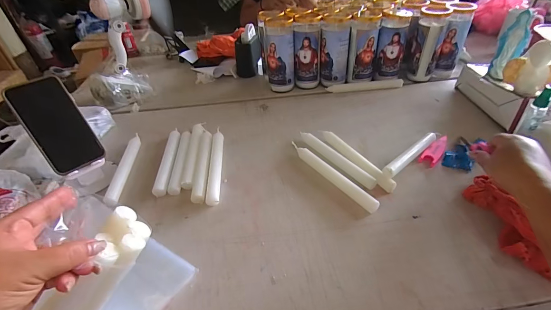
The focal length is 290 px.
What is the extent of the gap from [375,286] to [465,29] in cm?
81.4

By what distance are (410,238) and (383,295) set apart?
0.100m

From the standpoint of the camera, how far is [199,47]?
1122 millimetres

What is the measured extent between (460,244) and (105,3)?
91.8 cm

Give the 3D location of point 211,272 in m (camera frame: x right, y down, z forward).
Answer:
(-0.090, 0.167, 0.409)

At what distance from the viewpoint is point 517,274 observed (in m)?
0.374

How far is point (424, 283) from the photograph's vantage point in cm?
37.6

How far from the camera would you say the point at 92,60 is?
5.599 feet

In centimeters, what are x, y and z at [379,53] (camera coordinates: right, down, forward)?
(28.8, -28.2, 79.2)

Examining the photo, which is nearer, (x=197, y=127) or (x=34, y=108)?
(x=34, y=108)

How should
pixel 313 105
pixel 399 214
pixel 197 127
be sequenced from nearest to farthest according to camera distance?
pixel 399 214
pixel 197 127
pixel 313 105

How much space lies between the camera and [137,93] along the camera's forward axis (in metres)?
0.844

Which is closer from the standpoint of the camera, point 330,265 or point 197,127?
point 330,265

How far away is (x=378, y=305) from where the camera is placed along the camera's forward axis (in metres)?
0.362

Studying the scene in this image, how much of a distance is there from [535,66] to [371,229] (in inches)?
21.03

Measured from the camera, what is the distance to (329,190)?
50.3 cm

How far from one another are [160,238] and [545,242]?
509 mm

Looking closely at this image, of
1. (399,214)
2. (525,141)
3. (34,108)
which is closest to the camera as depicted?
(525,141)

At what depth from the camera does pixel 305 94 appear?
2.661ft

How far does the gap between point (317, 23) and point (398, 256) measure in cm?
62.1

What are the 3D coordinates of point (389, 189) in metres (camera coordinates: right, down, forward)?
(0.198, 0.061, 0.490)

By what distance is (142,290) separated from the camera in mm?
379

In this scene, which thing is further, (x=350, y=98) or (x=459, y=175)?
(x=350, y=98)
